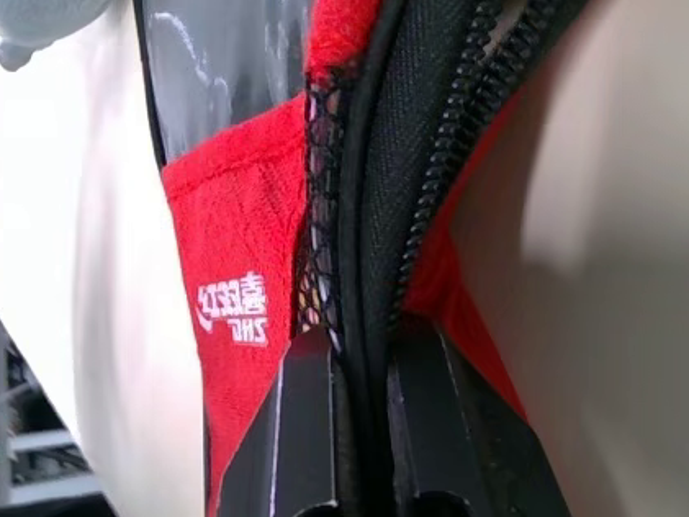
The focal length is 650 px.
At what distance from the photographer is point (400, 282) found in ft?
0.255

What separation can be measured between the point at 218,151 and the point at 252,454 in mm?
76

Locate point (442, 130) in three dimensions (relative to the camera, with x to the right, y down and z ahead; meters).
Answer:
(0.011, -0.014, 0.074)

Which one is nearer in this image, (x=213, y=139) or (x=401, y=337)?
(x=401, y=337)

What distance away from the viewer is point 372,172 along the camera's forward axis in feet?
0.251

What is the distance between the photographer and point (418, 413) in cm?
6.9

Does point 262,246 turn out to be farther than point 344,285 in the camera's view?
Yes

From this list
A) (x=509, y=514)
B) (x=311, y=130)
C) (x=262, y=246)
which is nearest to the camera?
(x=509, y=514)

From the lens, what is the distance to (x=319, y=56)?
0.259 ft

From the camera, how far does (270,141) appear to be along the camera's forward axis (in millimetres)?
116

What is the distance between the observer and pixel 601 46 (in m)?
0.090

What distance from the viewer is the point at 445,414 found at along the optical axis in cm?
6.9

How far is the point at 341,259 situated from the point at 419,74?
2.3 centimetres

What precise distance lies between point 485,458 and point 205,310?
0.298 feet

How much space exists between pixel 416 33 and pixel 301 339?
0.126ft

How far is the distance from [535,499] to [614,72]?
0.188 feet

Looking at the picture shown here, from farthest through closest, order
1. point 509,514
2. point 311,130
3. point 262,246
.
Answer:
point 262,246
point 311,130
point 509,514

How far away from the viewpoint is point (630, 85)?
0.087 meters

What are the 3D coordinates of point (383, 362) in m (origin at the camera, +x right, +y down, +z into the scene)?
(0.005, 0.013, 0.078)

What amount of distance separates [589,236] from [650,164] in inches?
0.47

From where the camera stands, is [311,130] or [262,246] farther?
[262,246]

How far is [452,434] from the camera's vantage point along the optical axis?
67 millimetres

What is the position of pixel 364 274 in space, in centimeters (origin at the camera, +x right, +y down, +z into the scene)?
(0.2, 0.2, 7.8)
